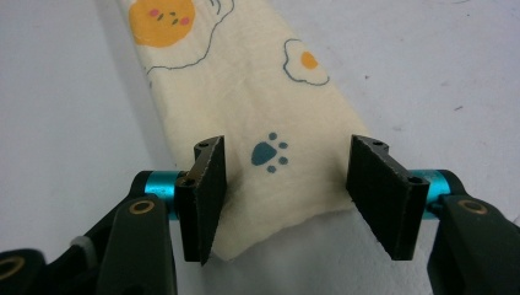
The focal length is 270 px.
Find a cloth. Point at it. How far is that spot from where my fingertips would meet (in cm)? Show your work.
Where the fingertips would meet: pixel (280, 162), depth ≈ 11.2 cm
Cloth: pixel (243, 87), depth ≈ 12.0 cm
Ahead = object depth − fingertip depth = 12.0 − 11.2 = 0.8 cm
Right of the fingertips ≈ -1.6 cm
Down from the fingertips ≈ -3.3 cm
Total distance = √(ahead² + right² + down²) = √(0.8² + (-1.6)² + (-3.3)²) = 3.8 cm
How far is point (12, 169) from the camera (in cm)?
12.1
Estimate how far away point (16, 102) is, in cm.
13.9
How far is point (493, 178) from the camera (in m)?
0.11
